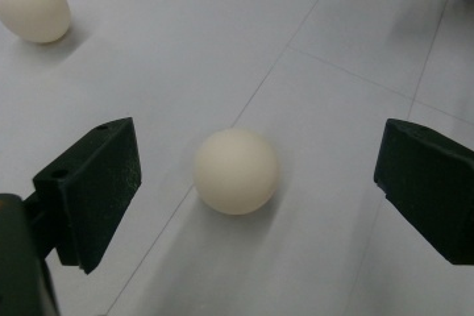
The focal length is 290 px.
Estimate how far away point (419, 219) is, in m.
0.080
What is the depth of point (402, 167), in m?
0.085
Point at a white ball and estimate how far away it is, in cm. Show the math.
Location: (236, 161)
Opposite edges: (194, 171), (278, 171)
Size in pixels = 278 - 194 = 84 px
True size ≈ 3.7 cm
Depth = focal length · true size / size in pixels = 290 · 3.7 / 84 = 12.8 cm
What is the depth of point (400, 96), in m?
0.188
